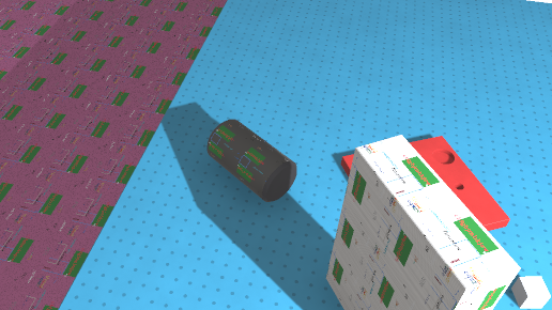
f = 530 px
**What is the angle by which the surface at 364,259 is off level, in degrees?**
90

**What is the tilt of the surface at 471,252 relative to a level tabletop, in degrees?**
0

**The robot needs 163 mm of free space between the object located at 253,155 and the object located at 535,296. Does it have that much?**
Yes

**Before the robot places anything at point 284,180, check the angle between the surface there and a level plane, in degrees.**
90

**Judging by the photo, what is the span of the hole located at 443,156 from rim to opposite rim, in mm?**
31

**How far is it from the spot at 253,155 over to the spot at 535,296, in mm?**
368

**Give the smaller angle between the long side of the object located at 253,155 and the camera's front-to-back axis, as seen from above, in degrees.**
49

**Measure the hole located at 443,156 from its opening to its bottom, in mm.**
7

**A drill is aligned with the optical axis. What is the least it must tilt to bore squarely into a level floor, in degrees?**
45

